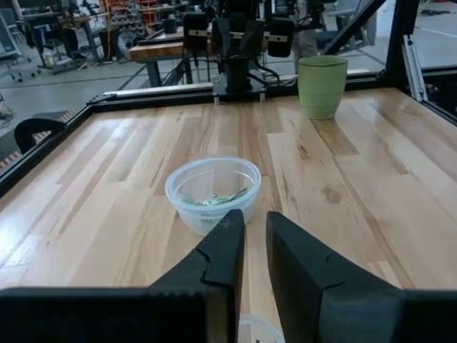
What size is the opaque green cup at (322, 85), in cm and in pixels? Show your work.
True size: about 11.6 cm
Edge pixels: (322, 55), (322, 118)
Size in the image = 118 - 55 = 63 px
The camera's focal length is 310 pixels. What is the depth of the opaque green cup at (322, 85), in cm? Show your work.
Depth = focal length * true size / size in the image = 310 * 11.6 / 63 = 57.1 cm
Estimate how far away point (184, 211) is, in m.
0.314
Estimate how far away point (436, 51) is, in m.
3.022
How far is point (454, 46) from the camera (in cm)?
316.3
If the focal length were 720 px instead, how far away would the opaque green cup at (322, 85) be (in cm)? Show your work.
Depth = focal length * true size / size in the image = 720 * 11.6 / 63 = 132.6 cm
